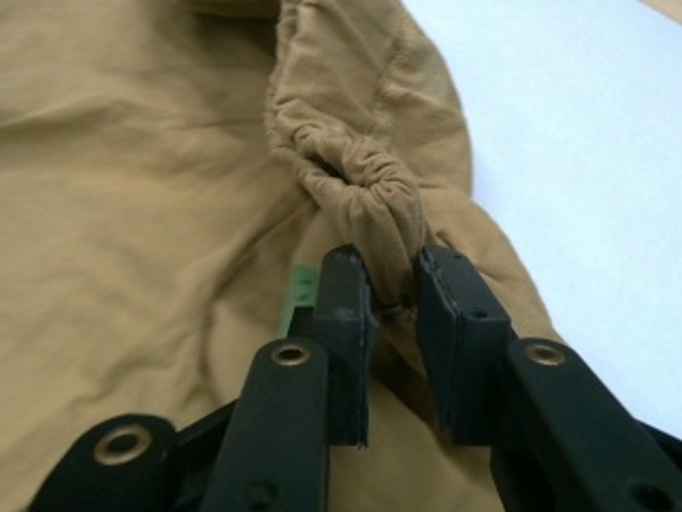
(1) Looking at this photo, would you say point <597, 22> is nearer to the camera than point <7, 316>? Yes or no?
Solution: no
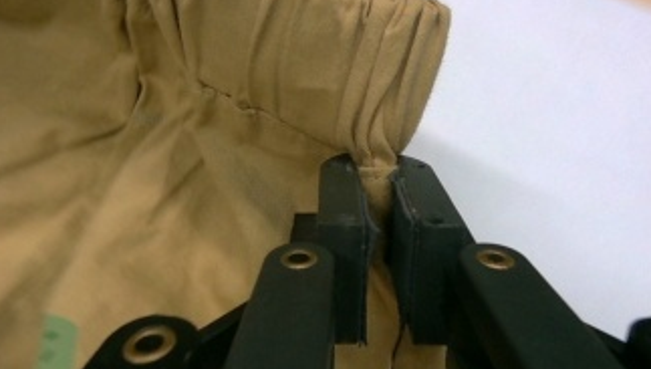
(2) Looking at this photo, would you say point <343, 293> is nearer to the camera than point <57, 1>? Yes or no?
Solution: yes
